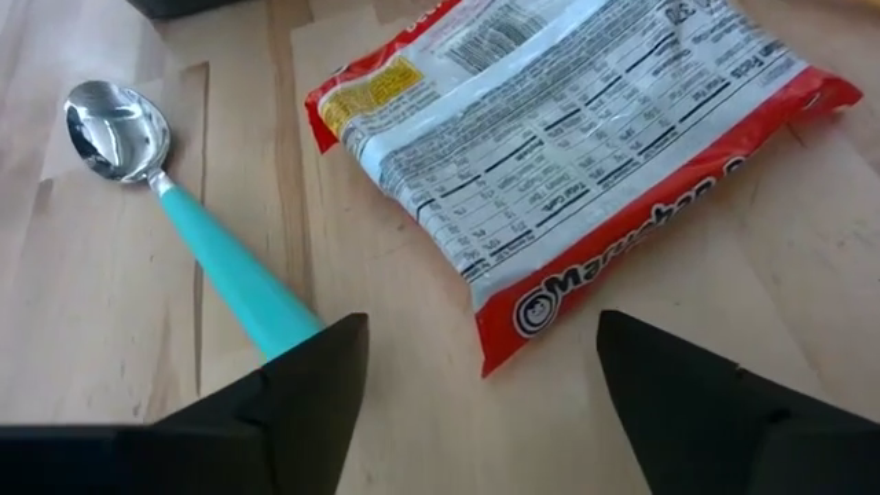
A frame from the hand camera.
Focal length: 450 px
Relative to the jaws, the side-to-side position of the teal-handled spoon @ (117, 124) is fifteen centimetres left.
The forward distance from the fingertips along the gripper's axis to the teal-handled spoon @ (117, 124) is ten centimetres.
Measured in the wrist cam image, the teal-handled spoon @ (117, 124)'s vertical distance from the end effector's aim line is four centimetres up.
